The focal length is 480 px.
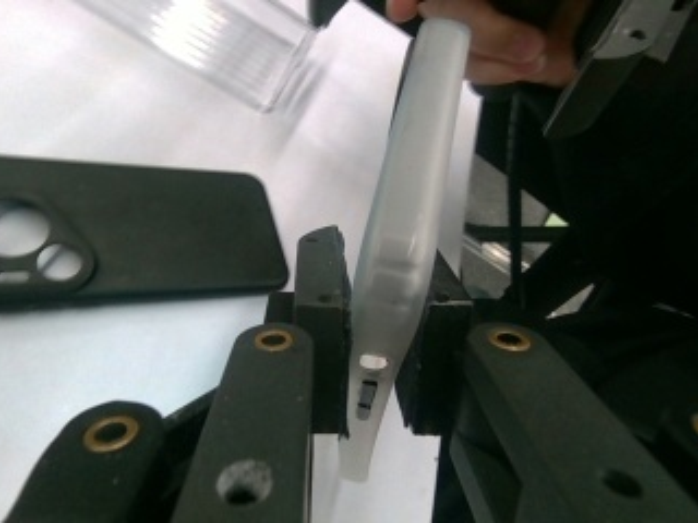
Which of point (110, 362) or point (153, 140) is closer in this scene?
point (110, 362)

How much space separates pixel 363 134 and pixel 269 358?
326 mm

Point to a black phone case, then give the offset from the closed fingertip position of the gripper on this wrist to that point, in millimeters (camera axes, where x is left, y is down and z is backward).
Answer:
(90,234), offset (121, -15, -99)

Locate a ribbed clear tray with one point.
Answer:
(210, 33)

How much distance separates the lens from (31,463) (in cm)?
16.7

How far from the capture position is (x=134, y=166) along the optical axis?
0.241 metres

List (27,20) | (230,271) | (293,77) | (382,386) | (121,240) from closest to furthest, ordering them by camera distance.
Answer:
1. (382,386)
2. (121,240)
3. (230,271)
4. (27,20)
5. (293,77)

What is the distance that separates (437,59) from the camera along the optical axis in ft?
0.314

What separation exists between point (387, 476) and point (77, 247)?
0.187m

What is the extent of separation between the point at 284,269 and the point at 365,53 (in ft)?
0.869

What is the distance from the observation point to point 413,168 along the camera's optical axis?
0.273 feet

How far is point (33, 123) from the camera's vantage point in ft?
0.766

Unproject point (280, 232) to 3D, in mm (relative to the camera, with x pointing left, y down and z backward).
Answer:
(42, -18, -283)

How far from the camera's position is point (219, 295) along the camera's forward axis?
24.1cm

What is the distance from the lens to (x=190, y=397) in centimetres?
20.9

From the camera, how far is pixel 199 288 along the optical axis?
0.747 ft

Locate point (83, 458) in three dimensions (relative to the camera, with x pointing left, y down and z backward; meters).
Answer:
(0.030, 0.023, -0.051)

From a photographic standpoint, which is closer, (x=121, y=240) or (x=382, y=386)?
(x=382, y=386)
